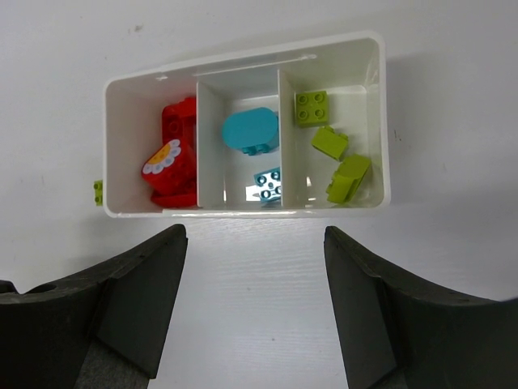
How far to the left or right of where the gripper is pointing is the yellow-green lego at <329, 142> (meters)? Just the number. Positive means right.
0.066

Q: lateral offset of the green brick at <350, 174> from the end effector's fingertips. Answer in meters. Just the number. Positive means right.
0.080

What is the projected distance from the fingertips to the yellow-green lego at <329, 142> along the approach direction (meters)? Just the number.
0.152

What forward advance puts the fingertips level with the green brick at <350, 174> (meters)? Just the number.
0.114

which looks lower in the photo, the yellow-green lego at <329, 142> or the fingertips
the fingertips

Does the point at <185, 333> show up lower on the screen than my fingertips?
yes

